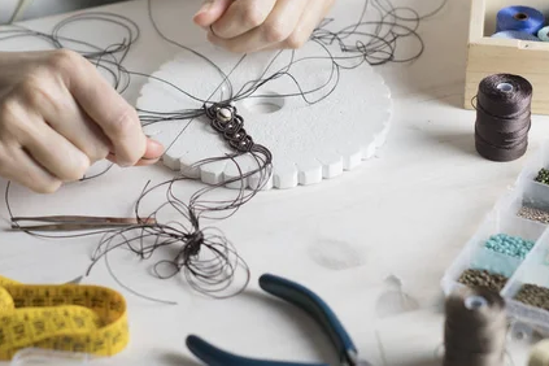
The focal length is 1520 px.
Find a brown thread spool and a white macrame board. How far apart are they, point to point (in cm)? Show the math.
Brown thread spool: pixel (502, 117), depth ≈ 86.4 cm
White macrame board: pixel (271, 117), depth ≈ 90.5 cm
Offset across the image ≈ 13.1 cm
Depth offset = 90.5 − 86.4 = 4.1 cm
Total distance = √(offset across the image² + depth offset²) = √(13.1² + 4.1²) = 13.7 cm
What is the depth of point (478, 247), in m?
0.811
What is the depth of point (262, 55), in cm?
96.2
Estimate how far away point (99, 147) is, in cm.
84.2
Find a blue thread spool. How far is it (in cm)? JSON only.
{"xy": [519, 20], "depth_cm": 96.1}
